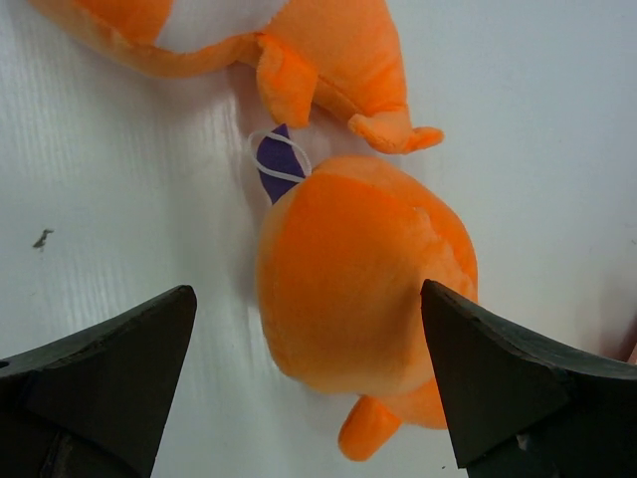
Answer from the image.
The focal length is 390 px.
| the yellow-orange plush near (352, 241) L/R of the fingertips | right |
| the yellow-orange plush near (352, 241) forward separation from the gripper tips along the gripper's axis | 0.8 inches |
